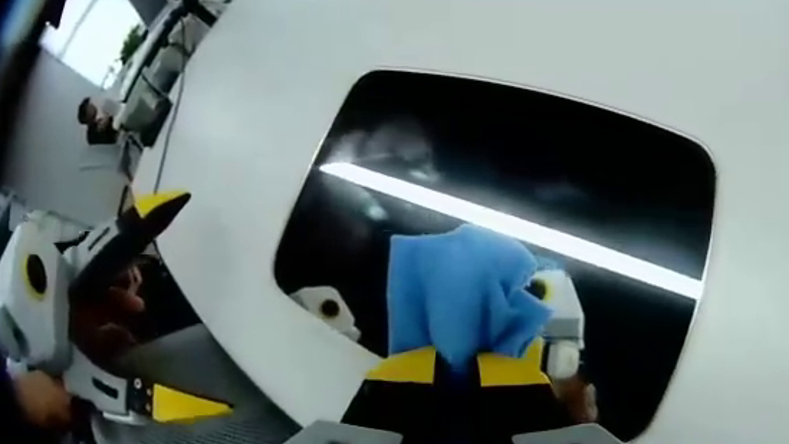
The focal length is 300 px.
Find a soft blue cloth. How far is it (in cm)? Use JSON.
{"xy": [457, 298], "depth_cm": 10.2}
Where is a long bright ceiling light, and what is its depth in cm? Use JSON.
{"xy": [541, 236], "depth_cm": 13.2}
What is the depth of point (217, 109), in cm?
27.1
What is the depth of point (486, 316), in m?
0.10
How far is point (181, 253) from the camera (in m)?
0.23
